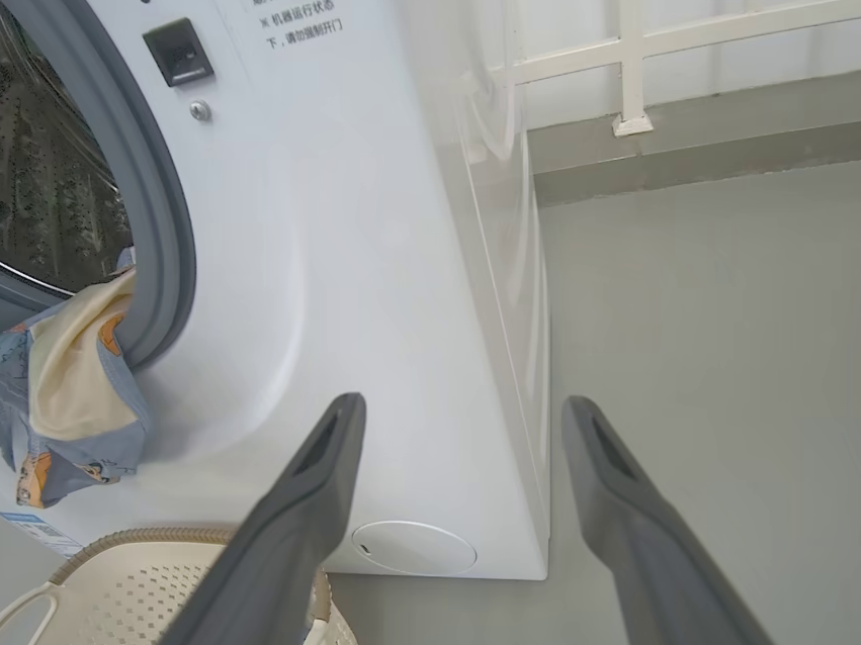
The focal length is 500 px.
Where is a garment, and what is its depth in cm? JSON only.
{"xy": [59, 402], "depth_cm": 31.1}
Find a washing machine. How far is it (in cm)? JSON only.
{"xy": [234, 122], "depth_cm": 20.9}
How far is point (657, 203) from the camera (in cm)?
89.0
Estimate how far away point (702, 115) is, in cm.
95.5
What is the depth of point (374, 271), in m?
0.229
